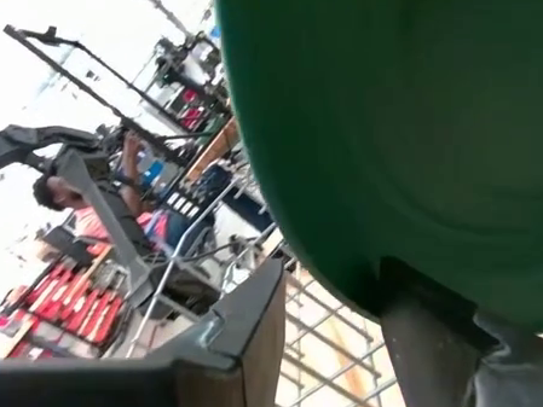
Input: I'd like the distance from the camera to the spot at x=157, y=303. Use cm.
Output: It's 56.2 centimetres away.
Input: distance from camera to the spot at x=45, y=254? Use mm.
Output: Approximately 3758 millimetres.
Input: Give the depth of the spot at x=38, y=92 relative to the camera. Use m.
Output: It's 3.984 metres away.
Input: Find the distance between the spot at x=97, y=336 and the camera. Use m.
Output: Around 3.943 metres.
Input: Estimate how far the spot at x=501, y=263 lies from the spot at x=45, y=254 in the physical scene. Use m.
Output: About 4.251 metres, straight-line.
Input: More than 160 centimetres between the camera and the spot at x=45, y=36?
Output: yes
